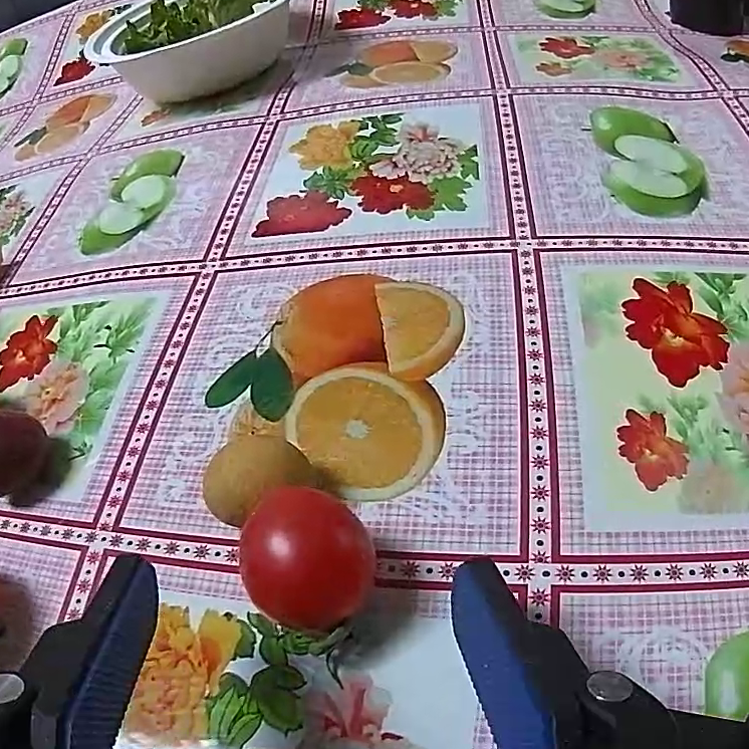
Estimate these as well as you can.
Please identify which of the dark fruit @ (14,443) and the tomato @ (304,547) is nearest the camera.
the tomato
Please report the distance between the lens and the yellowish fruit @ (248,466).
15.4 centimeters
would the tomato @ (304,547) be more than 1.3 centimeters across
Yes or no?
yes
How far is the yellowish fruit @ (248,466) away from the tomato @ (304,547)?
3.5 centimeters
